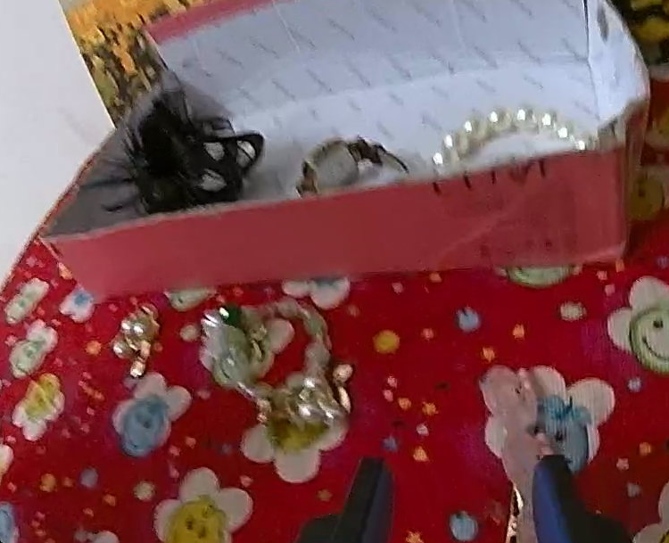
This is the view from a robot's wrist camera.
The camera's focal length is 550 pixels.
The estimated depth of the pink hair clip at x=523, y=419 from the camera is 15.6 cm.
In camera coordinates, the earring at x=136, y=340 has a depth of 25.4 cm.
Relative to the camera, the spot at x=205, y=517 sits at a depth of 17.6 cm.
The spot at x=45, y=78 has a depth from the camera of 51.0 cm.
